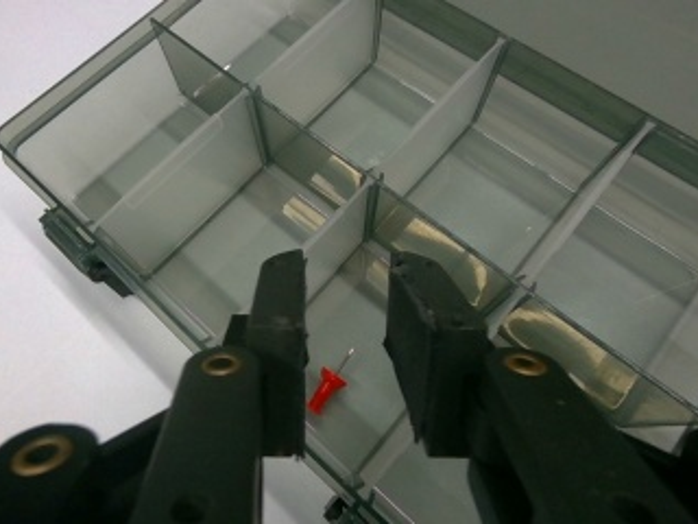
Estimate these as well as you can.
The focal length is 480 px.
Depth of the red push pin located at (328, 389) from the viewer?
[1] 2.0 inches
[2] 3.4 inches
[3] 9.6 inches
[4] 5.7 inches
4
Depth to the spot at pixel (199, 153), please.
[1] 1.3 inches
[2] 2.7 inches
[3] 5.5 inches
3
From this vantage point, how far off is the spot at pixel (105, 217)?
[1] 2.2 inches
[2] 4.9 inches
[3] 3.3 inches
2
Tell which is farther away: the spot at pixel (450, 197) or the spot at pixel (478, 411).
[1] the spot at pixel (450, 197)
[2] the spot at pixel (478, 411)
1
